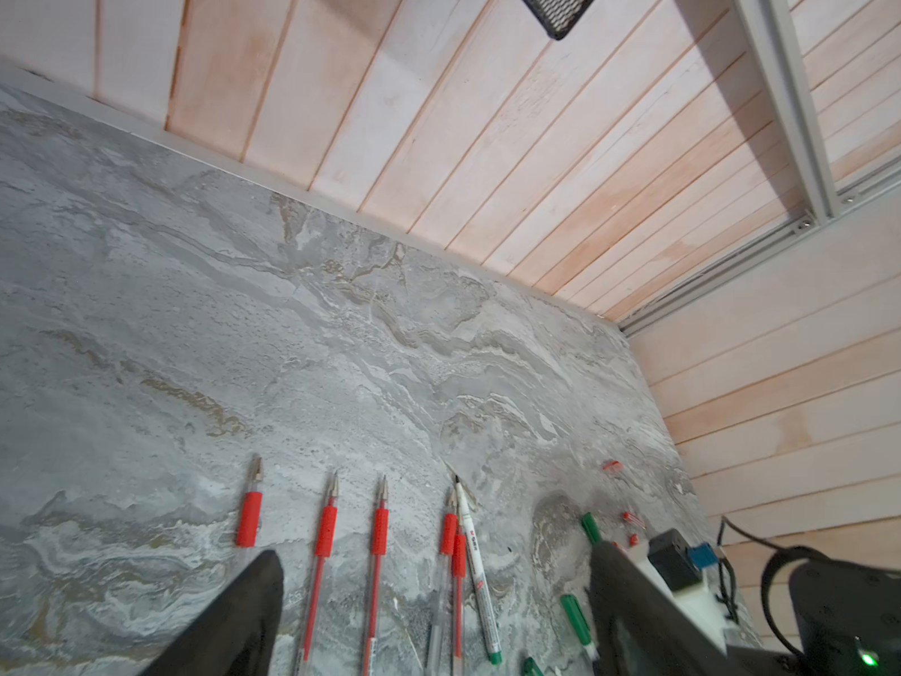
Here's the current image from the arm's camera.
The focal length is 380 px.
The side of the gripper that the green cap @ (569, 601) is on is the right.
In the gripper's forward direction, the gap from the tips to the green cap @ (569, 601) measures 161 millimeters.
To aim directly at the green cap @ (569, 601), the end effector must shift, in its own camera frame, down.
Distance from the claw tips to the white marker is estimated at 262 millimeters.
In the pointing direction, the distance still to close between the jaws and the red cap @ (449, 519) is 164 millimeters.
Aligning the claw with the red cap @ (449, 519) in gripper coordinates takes 10 millimeters to the right and 183 millimeters down.
